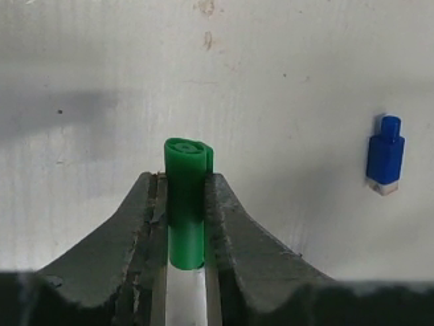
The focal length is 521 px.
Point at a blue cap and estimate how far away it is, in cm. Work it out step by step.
Location: (385, 152)
Edges: (367, 152), (402, 156)
Apparent span = √((402 - 367)² + (156 - 152)²) = 35 px
Real span ≈ 1.7 cm
Distance from the camera = focal length · real span / apparent span = 521 · 1.7 / 35 = 25.3 cm
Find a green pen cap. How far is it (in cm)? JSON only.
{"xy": [187, 203], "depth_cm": 14.2}
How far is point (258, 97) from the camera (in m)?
0.208
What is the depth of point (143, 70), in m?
0.177
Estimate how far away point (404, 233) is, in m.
0.305
